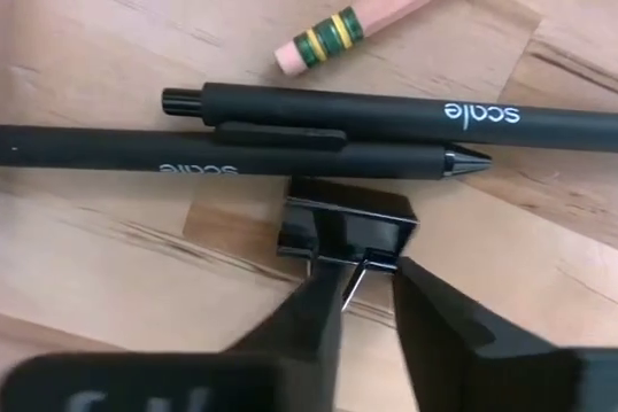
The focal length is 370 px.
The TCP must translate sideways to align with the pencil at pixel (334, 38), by 1 centimeter to the left.
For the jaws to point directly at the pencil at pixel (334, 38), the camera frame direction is up.
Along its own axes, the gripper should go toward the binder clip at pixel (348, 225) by 1 centimeter to the left and 2 centimeters up.
